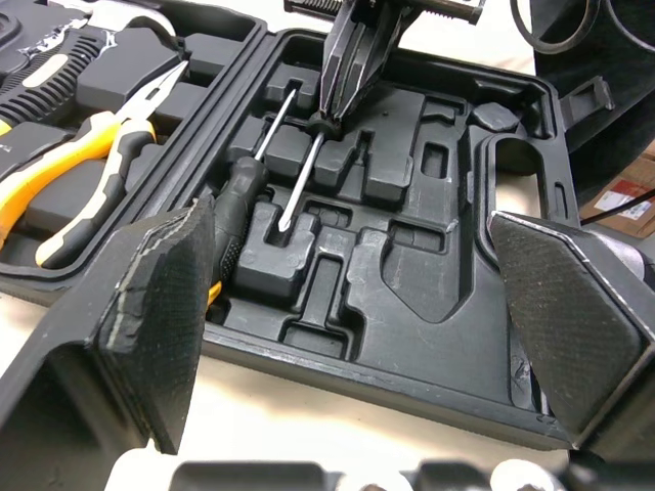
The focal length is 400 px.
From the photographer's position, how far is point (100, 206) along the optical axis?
0.592 feet

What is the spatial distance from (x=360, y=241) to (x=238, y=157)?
8.3 centimetres

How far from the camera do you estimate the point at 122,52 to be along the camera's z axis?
251 mm

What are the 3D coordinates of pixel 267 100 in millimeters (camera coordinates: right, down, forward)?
(-36, -88, 249)

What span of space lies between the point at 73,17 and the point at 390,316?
0.288 metres

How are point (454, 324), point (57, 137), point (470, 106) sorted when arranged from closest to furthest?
point (454, 324), point (57, 137), point (470, 106)

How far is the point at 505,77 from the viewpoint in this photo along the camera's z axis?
0.870 feet

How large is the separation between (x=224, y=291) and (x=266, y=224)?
0.117ft

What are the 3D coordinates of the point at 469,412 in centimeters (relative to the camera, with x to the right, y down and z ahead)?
(5.0, 5.9, 14.0)

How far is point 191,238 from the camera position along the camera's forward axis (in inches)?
3.16

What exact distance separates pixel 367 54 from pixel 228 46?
0.096 metres

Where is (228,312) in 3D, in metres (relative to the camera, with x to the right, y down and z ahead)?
(-0.041, 0.029, 0.169)

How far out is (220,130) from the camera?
214 millimetres

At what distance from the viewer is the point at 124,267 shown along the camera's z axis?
64mm

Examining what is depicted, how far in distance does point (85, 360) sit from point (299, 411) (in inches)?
4.89

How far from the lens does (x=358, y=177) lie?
22.1 centimetres

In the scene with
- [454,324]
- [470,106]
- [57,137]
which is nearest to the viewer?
[454,324]

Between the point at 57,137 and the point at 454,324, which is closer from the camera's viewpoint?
the point at 454,324

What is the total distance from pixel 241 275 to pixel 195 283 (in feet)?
0.300

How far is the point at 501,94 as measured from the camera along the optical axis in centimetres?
26.7

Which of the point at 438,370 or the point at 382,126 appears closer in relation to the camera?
the point at 438,370

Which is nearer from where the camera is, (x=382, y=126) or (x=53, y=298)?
(x=53, y=298)

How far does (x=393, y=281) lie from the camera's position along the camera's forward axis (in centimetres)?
18.9
